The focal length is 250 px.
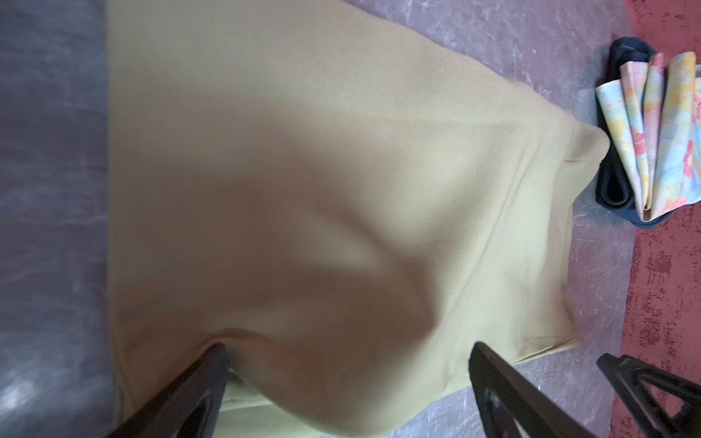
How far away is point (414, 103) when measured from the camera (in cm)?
13.4

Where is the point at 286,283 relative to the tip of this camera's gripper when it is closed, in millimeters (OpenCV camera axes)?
(-26, -24, 14)

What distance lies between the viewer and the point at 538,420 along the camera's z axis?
6.1 centimetres

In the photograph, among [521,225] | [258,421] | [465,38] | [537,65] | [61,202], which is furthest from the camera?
[537,65]

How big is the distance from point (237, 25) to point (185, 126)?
4.1 cm

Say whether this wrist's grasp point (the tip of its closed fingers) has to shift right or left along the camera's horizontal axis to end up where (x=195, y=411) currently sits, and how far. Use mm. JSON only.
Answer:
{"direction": "left", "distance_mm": 48}

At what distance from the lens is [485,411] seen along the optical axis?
0.085m

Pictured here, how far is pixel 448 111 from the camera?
0.482ft

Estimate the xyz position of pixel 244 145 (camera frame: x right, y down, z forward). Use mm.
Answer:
(-41, -27, 97)

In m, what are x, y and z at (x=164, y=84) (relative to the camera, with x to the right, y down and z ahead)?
(-0.063, -0.043, 0.085)

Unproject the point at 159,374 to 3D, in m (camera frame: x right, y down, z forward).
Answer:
(-0.065, 0.050, 0.084)

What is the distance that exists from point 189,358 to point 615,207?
19.15 inches

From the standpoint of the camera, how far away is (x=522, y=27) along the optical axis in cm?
21.5

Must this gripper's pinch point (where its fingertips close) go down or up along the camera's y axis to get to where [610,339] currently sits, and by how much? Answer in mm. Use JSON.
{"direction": "down", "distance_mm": 155}

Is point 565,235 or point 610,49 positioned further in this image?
point 610,49

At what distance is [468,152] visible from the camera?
0.510 ft

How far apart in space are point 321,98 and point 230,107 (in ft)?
0.123

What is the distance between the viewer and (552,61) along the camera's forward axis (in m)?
0.251

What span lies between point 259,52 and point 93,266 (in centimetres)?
9.0

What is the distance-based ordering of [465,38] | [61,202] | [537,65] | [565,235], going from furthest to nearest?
1. [565,235]
2. [537,65]
3. [465,38]
4. [61,202]

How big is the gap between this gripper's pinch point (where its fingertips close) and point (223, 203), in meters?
0.073

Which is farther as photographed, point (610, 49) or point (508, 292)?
point (610, 49)

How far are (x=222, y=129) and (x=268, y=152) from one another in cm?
1.8

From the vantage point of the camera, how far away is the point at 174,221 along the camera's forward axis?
88 millimetres

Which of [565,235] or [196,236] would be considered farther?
[565,235]

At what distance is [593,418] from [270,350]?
1.975 ft

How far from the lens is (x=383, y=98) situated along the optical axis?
4.88 inches
